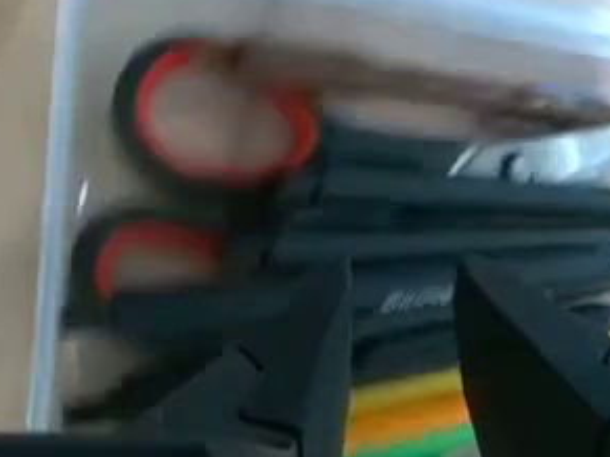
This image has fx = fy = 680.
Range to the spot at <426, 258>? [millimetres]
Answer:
about 171 millimetres
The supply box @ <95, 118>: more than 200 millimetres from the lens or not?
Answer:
nope
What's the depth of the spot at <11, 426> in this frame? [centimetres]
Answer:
about 14.4 centimetres
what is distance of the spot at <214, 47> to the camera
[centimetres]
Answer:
about 16.3 centimetres
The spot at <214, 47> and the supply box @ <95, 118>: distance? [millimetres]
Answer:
about 32 millimetres
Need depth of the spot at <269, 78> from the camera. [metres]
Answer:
about 0.166 metres
